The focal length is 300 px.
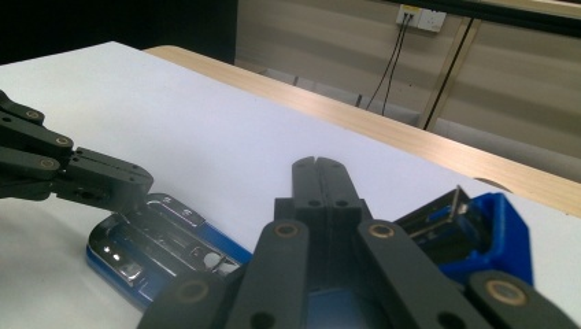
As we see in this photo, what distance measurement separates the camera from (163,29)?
2.981ft

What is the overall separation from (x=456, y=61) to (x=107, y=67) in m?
1.240

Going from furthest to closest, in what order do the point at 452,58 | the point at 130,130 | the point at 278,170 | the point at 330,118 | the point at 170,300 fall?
the point at 452,58
the point at 330,118
the point at 130,130
the point at 278,170
the point at 170,300

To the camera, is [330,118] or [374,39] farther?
[374,39]

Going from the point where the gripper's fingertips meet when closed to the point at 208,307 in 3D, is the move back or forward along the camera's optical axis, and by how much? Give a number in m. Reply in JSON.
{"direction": "back", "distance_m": 0.063}

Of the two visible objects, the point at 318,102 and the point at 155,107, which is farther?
the point at 318,102

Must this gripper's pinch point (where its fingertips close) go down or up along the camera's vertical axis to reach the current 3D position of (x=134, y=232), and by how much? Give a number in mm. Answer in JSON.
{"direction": "down", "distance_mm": 31}

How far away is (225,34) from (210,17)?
0.112 m

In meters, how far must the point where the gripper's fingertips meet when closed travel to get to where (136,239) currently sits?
0.109

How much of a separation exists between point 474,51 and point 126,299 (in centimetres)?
137.1

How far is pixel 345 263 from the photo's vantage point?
7.9cm

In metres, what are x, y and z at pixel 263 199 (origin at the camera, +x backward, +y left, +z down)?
(-0.222, 0.020, 0.026)

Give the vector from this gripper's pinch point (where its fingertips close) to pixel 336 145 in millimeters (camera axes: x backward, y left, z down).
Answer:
(-177, -36, -24)

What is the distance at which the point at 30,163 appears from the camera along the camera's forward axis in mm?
128

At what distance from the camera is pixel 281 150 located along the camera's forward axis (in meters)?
0.275

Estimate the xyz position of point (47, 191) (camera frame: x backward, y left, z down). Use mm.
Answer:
(-138, 113, 13)

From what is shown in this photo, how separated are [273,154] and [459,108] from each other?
4.155 feet

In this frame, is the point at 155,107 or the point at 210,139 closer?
the point at 210,139

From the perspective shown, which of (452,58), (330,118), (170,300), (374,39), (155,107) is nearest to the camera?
(170,300)

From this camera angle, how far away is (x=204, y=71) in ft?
1.484

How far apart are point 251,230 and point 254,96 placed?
201mm

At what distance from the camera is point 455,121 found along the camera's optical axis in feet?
4.265

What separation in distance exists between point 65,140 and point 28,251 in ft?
0.244

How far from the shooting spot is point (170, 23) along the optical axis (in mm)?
918

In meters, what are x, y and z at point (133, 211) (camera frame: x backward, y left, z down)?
(-0.164, 0.087, 0.027)

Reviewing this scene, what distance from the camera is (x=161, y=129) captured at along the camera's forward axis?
28.4cm

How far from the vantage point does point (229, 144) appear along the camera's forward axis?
0.900 feet
